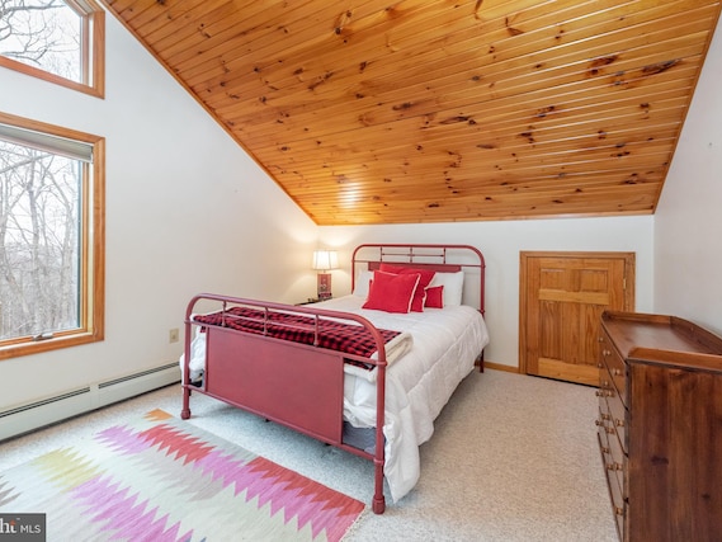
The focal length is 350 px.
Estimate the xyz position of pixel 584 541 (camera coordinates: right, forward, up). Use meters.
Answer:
(0.91, 1.40, -1.10)

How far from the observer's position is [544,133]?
2.35 meters

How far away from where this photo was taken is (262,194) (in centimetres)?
372

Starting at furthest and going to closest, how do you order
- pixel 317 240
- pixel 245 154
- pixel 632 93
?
pixel 317 240 > pixel 245 154 > pixel 632 93

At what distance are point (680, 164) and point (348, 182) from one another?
251 centimetres

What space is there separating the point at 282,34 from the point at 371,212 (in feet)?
6.54

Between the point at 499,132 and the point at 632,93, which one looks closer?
the point at 632,93

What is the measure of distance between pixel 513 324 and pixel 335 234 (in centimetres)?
232

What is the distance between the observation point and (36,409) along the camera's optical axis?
7.23ft

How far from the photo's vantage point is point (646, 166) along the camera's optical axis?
240 cm

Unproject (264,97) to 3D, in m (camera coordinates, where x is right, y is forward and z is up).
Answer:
(-0.78, 2.80, 1.40)

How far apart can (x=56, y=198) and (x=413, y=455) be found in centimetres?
276

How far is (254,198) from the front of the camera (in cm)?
364

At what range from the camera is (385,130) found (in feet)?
8.90

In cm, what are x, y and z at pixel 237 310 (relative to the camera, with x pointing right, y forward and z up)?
(-83, 236, -27)

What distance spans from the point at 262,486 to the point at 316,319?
0.86 metres

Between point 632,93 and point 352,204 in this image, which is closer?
point 632,93

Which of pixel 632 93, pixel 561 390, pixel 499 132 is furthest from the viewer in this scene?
pixel 561 390

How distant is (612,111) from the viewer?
2090 millimetres

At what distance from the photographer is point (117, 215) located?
2.56 m

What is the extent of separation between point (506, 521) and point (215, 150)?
3.44 metres

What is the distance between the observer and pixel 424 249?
3773 mm

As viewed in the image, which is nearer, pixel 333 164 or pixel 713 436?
pixel 713 436
